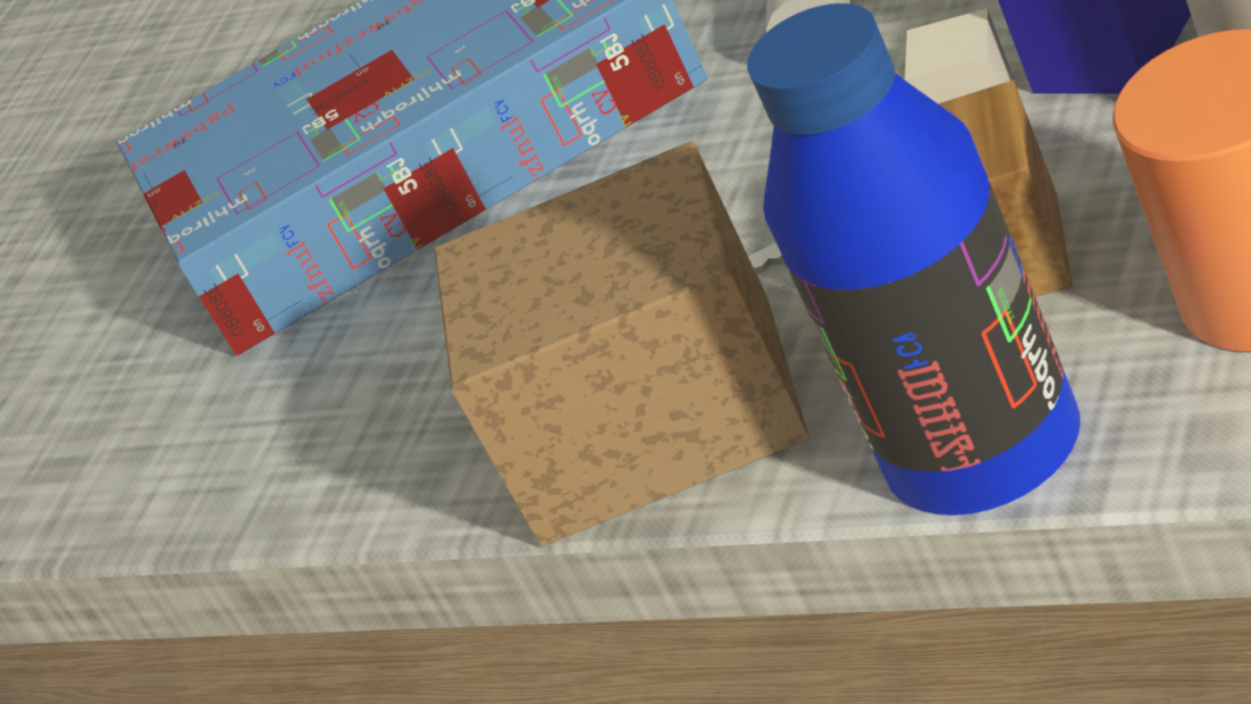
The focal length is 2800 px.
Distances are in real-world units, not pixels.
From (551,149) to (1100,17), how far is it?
7.09 inches

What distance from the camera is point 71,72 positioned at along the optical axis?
40.60 inches

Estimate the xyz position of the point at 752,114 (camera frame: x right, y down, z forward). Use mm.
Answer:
(38, -71, 833)

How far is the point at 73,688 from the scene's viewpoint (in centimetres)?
203.6

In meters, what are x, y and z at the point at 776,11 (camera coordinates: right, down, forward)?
(0.045, -0.101, 0.825)

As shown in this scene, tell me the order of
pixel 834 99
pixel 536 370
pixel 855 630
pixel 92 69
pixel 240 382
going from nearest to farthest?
1. pixel 834 99
2. pixel 536 370
3. pixel 240 382
4. pixel 92 69
5. pixel 855 630

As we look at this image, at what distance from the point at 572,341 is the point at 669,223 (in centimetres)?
4.3

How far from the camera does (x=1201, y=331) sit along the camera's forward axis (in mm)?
676

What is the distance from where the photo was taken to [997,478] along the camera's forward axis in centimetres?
65.9

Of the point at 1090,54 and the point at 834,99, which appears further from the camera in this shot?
the point at 1090,54

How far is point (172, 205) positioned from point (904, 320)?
29.8 centimetres

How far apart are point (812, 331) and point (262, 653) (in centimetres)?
129.4

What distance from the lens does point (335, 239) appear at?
836 mm

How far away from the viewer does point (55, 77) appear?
103.4 centimetres

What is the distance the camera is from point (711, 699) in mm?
1769

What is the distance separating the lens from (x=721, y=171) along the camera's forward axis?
0.82m

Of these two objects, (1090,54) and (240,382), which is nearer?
(1090,54)
